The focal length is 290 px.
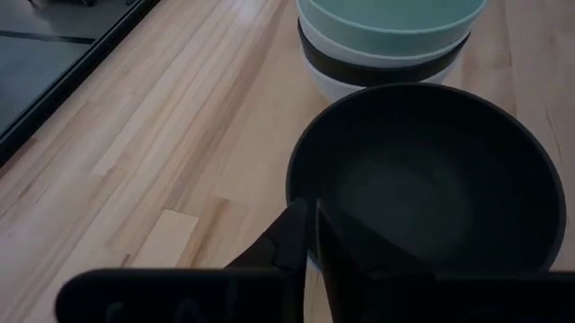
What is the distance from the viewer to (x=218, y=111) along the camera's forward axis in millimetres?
367

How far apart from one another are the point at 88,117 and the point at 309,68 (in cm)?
32.2

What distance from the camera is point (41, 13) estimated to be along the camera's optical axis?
2453mm

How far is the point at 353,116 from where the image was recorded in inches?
8.92

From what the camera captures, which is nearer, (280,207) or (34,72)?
(280,207)

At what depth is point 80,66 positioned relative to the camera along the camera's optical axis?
0.445 metres

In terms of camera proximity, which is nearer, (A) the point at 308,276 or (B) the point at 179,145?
(A) the point at 308,276

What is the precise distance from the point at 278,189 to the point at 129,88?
288mm

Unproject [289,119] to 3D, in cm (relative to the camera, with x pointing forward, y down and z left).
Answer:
(34.2, -4.9, -0.3)

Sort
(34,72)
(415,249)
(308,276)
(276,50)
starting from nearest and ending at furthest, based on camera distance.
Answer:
(415,249) → (308,276) → (276,50) → (34,72)

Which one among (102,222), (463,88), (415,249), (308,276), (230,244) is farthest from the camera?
(463,88)

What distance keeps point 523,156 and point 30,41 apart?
3.041m

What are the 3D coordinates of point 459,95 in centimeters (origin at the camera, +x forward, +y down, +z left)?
(20.5, -4.7, -12.1)

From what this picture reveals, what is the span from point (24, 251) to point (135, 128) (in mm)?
171

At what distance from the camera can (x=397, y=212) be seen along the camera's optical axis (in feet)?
0.740

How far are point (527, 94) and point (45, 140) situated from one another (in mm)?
587

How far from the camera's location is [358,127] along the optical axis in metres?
0.232

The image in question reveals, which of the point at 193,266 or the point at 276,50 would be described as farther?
the point at 276,50

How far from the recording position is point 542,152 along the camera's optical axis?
0.178 m

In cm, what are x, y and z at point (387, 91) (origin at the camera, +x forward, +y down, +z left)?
(21.7, -5.2, -7.4)

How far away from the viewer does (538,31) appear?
0.365 metres

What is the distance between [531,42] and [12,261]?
0.627m

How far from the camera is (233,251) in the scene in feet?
0.861
